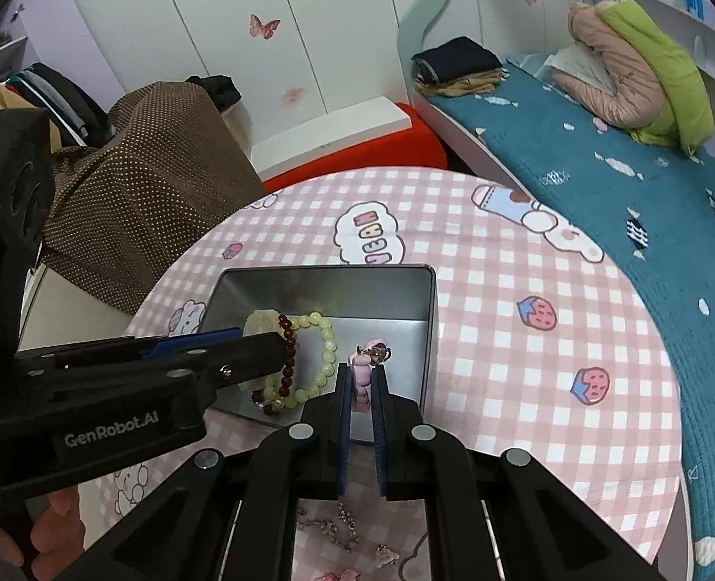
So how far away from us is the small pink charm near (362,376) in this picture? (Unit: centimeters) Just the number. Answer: 11.9
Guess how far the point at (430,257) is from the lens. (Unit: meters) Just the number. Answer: 0.245
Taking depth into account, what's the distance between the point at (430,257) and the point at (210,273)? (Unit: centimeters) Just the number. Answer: 23.2
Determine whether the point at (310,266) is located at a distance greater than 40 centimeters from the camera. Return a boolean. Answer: False
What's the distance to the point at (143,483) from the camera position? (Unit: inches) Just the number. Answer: 7.6
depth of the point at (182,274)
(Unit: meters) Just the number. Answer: 0.326
